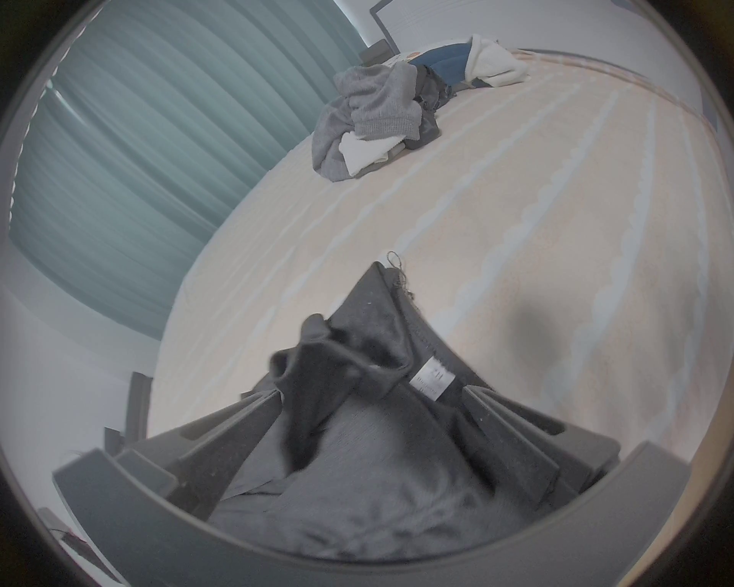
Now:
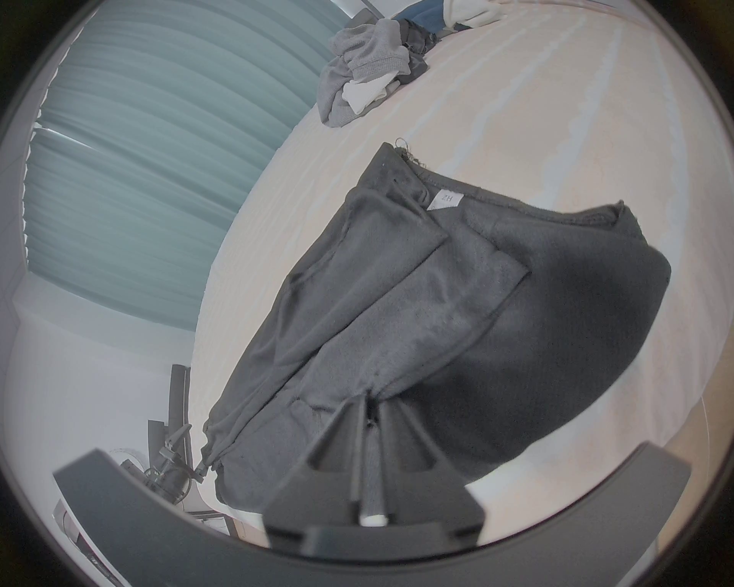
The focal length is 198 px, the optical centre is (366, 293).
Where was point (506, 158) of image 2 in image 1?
[513, 336]
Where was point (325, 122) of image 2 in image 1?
[316, 169]
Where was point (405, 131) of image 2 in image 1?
[402, 233]
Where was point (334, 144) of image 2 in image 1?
[321, 205]
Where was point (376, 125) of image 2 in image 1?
[371, 203]
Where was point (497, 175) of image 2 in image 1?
[497, 359]
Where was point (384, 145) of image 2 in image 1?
[374, 265]
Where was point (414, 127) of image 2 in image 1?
[414, 230]
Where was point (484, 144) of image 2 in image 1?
[493, 303]
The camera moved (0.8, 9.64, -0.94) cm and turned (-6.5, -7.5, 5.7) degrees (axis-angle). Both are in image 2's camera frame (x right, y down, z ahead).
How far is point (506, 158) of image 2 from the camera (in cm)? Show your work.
In image 1: (513, 336)
Lens distortion: too large to triangulate
Depth ≈ 10.0 cm
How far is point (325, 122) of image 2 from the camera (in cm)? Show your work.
In image 1: (316, 169)
Lens distortion: too large to triangulate
Depth ≈ 35.0 cm
